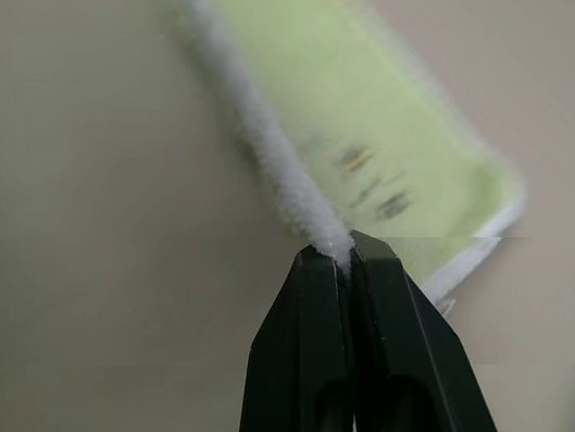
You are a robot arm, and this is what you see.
Operator: Estimate how far from the lens the spot at pixel (316,196) is. In centimetres, please.
Robot: 10 centimeters, roughly.
Operator: Say the depth of the spot at pixel (384,326). In centimetres, please.
Robot: Approximately 6 centimeters.
Operator: Tell me which of the spot at pixel (325,222) and the spot at pixel (448,363) is more distant from the lens.
Robot: Looks like the spot at pixel (325,222).
Operator: the depth at the spot at pixel (377,296), in centimetres?
Robot: Depth: 7 centimeters.
Operator: What is the distance between the camera and the spot at pixel (295,268), in centimetres?
Robot: About 8 centimeters.
